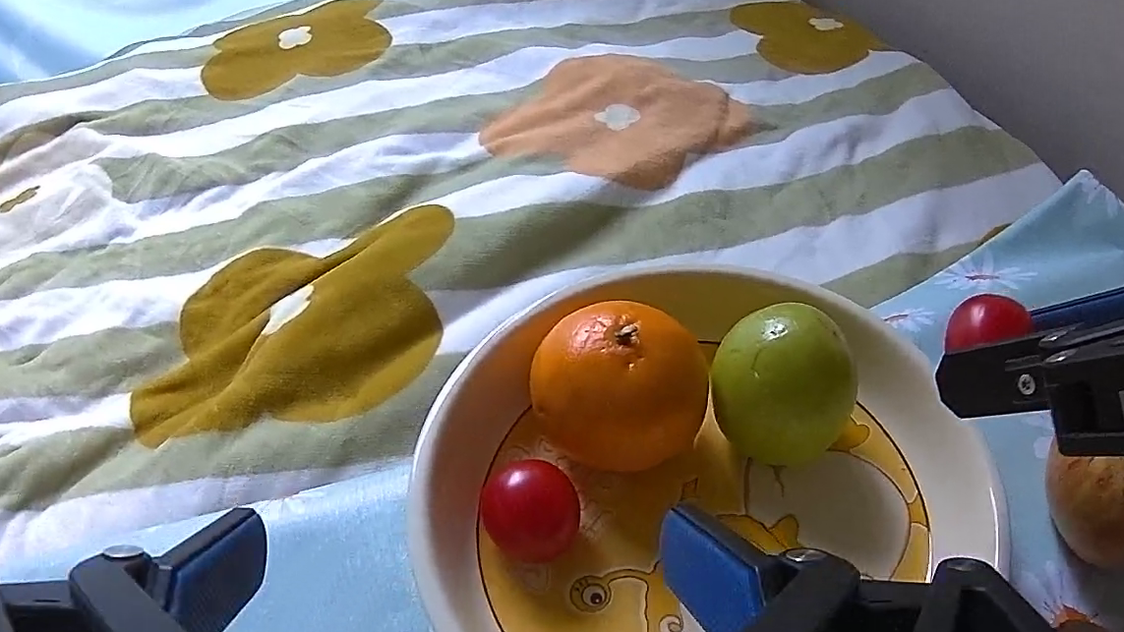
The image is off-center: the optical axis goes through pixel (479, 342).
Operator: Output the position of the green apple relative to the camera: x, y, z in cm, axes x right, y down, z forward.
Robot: (10.4, 0.8, 22.2)
